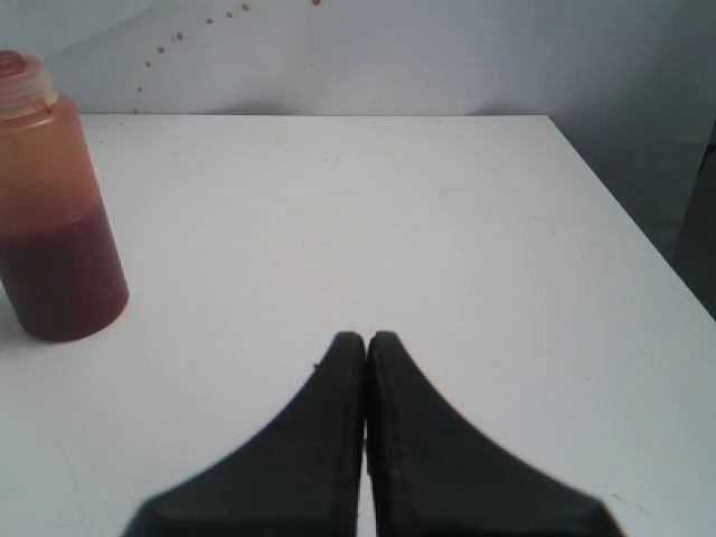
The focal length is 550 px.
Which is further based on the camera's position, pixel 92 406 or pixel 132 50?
pixel 132 50

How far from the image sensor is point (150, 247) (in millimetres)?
458

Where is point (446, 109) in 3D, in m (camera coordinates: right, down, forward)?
(0.115, -0.176, 0.712)

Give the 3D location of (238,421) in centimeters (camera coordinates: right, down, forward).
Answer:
(-6.7, 9.9, 31.5)

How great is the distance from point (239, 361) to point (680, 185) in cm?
67.3

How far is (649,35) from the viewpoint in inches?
25.68

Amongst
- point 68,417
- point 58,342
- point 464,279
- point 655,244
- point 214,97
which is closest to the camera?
point 68,417

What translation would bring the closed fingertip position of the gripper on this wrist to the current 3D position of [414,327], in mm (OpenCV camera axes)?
(38, 23, 262)

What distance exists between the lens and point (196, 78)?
0.681 meters

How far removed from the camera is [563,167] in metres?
0.596

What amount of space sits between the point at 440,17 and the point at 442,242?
0.318 metres

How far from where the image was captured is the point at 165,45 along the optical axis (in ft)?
2.145

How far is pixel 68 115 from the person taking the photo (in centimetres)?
31.8

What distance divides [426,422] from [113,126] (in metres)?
0.688

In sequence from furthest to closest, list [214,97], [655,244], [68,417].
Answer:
[655,244] → [214,97] → [68,417]

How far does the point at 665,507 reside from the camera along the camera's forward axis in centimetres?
27.6

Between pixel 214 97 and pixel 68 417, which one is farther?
pixel 214 97

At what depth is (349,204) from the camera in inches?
20.66

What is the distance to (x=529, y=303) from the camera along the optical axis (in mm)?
405

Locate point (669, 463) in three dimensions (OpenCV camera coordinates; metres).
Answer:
(0.166, 0.116, 0.296)

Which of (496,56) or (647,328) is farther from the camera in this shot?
(496,56)

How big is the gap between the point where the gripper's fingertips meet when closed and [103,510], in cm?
21.7

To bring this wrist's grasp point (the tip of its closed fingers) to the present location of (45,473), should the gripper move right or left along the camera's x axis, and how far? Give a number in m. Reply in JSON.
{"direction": "left", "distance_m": 0.162}

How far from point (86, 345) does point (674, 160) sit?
729mm

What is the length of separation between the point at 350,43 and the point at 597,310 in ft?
1.416

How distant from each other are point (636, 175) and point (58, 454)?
73.7 cm

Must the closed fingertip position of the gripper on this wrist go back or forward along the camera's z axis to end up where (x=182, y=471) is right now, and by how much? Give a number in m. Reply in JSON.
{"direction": "forward", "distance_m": 0.168}
